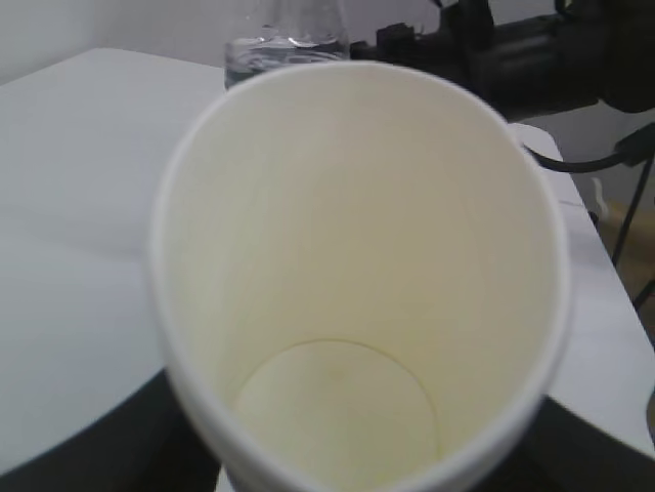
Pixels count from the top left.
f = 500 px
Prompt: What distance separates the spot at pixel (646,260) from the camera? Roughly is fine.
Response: About 144 cm.

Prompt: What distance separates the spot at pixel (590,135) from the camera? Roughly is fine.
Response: About 151 cm.

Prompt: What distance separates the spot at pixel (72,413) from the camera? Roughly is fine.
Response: About 21 cm.

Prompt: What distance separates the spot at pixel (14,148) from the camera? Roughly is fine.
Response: About 39 cm.

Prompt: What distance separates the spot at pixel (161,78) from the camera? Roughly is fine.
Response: About 57 cm.

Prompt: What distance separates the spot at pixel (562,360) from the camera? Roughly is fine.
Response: About 28 cm.

